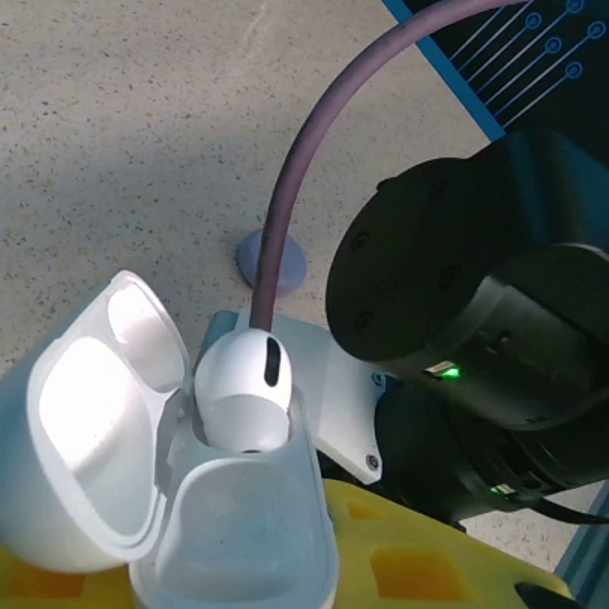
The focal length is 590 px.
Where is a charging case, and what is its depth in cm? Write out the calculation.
Pixel: (93, 468)
Edge pixels: (15, 366), (330, 607)
Size in pixels = sqrt((330 - 15)**2 + (607 - 366)**2) = 397 px
Real size ~ 4.2 cm
Depth = focal length * real size / size in pixels = 590 * 4.2 / 397 = 6.2 cm
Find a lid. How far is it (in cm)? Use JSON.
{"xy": [107, 381], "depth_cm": 7.3}
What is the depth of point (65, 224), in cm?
34.7
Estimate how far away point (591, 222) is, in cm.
11.9
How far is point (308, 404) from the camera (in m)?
0.219
